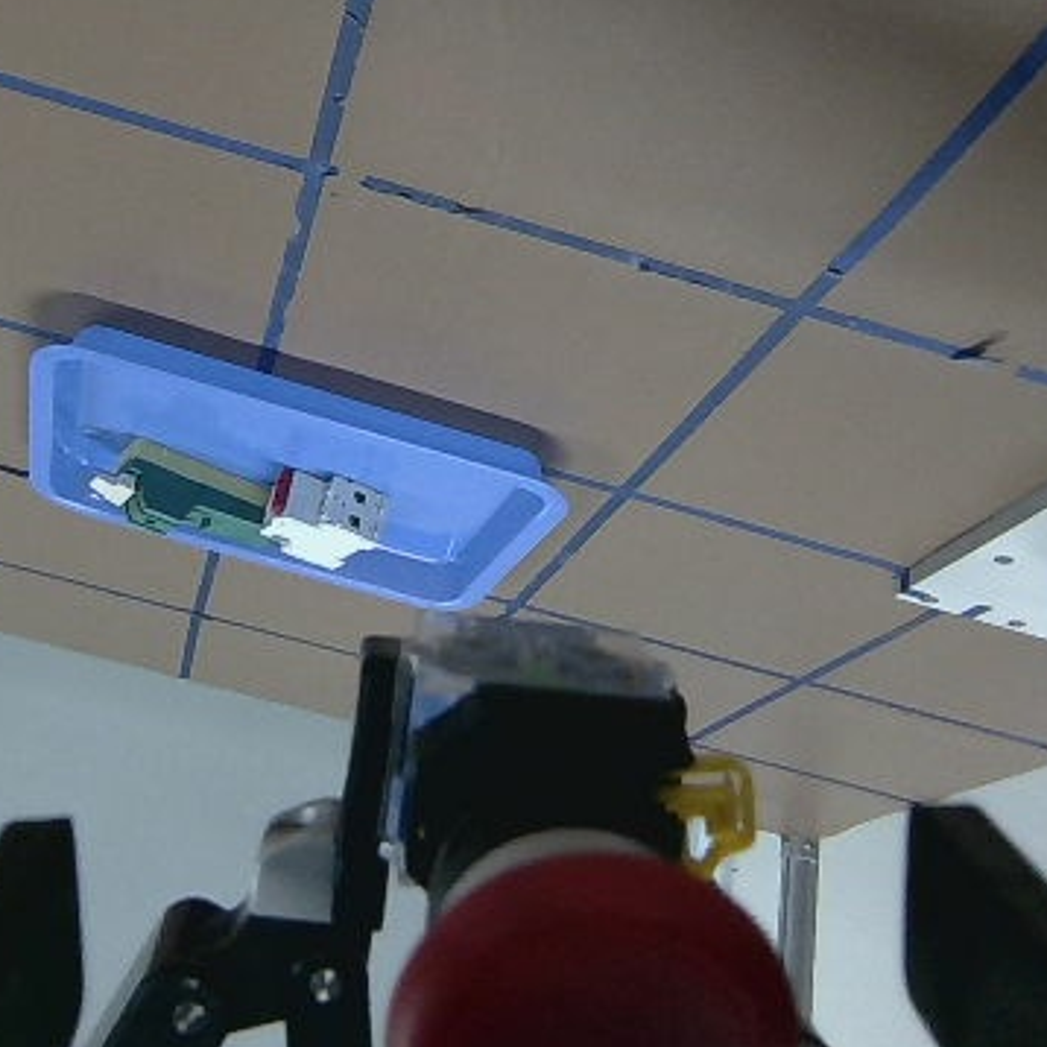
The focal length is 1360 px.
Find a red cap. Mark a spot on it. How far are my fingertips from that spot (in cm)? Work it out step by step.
Where the fingertips would meet: pixel (483, 841), depth ≈ 16.0 cm
Red cap: pixel (606, 951), depth ≈ 13.9 cm
Forward = object depth - fingertip depth = 13.9 - 16.0 = -2.1 cm
Right of the fingertips ≈ 1.1 cm
Down from the fingertips ≈ 0.4 cm
Total distance = sqrt(forward^2 + right^2 + down^2) = sqrt((-2.1)^2 + 1.1^2 + 0.4^2) = 2.4 cm
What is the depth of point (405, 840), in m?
0.198
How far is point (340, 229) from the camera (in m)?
0.662
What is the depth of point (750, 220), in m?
0.594
